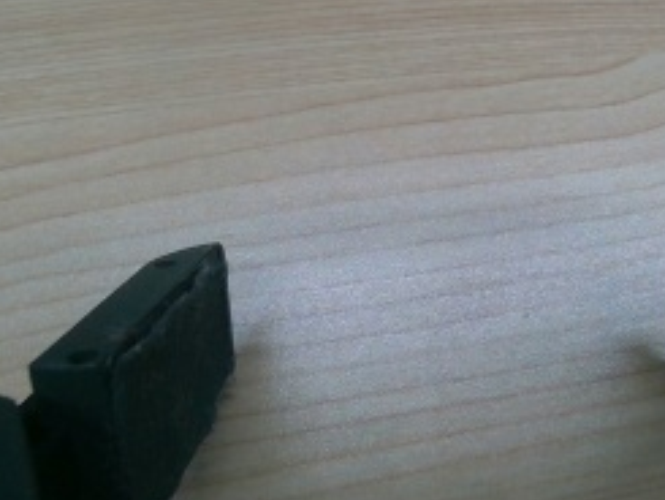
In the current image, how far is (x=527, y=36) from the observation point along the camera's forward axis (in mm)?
136

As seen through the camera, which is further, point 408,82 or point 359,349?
point 408,82

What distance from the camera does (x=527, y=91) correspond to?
0.128 meters

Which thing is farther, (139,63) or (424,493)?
(139,63)

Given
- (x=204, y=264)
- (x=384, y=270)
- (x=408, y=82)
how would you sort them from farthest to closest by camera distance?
(x=408, y=82)
(x=384, y=270)
(x=204, y=264)

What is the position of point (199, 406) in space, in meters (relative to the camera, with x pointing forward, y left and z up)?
(0.081, 0.017, -0.021)

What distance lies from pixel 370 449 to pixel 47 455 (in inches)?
1.93

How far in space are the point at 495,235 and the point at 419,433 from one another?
41 mm

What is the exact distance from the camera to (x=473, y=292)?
10.7 centimetres

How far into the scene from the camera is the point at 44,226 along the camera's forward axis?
122mm

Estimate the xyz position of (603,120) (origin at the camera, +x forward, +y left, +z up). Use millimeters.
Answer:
(122, -59, 28)

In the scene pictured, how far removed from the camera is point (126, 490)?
66 mm

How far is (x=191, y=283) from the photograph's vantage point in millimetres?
81

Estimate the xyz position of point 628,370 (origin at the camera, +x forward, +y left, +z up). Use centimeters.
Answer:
(9.7, -5.1, -2.1)

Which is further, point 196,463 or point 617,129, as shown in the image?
point 617,129

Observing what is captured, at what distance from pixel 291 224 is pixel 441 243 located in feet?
0.096

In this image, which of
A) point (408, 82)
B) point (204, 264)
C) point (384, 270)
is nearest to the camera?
point (204, 264)

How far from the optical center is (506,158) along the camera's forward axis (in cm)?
12.0

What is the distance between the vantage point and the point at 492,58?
0.438ft

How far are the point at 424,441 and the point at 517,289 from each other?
3.3 centimetres

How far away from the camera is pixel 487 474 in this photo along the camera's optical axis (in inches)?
3.63

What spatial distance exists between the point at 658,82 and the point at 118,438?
128 millimetres
